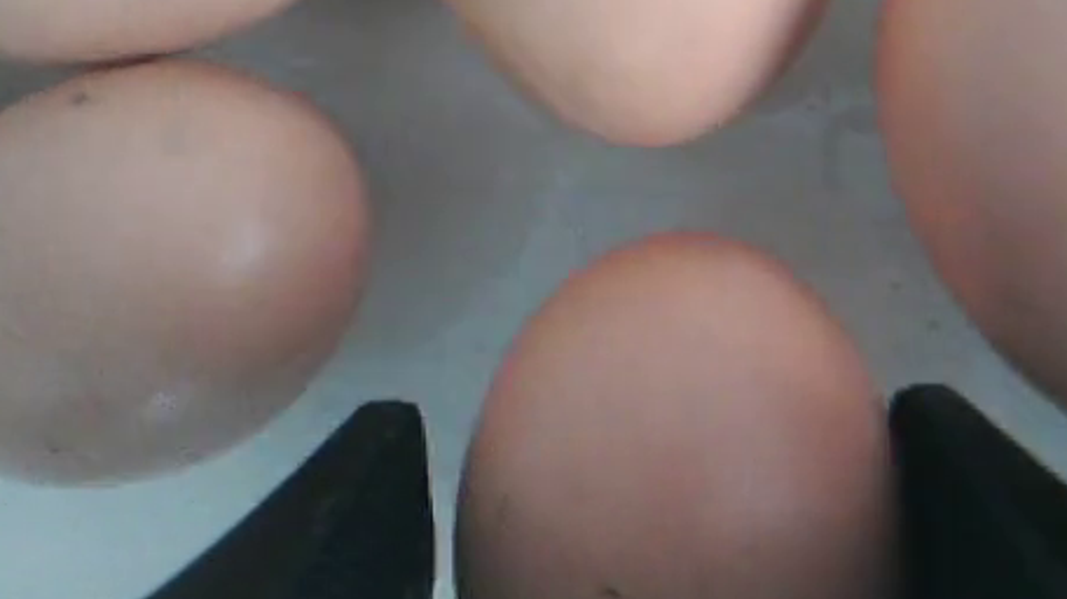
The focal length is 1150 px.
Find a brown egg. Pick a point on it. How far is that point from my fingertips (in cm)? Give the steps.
Where the fingertips would meet: at (655, 482), depth: about 12.0 cm
Brown egg: at (132, 263), depth: about 10.5 cm
Ahead = object depth - fingertip depth = 10.5 - 12.0 = -1.5 cm
Right of the fingertips: about -4.7 cm
Down from the fingertips: about -2.4 cm
Total distance = sqrt(ahead^2 + right^2 + down^2) = sqrt((-1.5)^2 + (-4.7)^2 + (-2.4)^2) = 5.5 cm
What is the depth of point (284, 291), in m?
0.11
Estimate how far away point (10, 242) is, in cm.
10.5
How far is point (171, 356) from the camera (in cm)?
10.6
